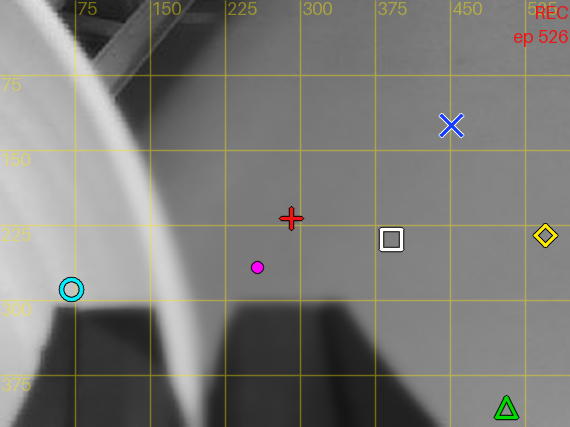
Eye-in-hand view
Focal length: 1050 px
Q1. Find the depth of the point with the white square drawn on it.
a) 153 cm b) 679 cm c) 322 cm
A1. a)

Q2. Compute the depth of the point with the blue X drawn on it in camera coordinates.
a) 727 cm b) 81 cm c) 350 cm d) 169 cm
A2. d)

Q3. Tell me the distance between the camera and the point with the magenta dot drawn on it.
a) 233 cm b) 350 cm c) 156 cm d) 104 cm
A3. c)

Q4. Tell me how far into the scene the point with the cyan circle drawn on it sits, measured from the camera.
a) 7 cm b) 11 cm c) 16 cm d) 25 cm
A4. c)

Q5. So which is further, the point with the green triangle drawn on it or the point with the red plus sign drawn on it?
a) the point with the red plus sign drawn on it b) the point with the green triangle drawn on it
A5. a)

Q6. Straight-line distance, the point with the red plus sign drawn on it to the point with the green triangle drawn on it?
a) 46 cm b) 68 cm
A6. a)

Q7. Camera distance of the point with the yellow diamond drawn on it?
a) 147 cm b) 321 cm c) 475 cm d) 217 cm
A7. a)

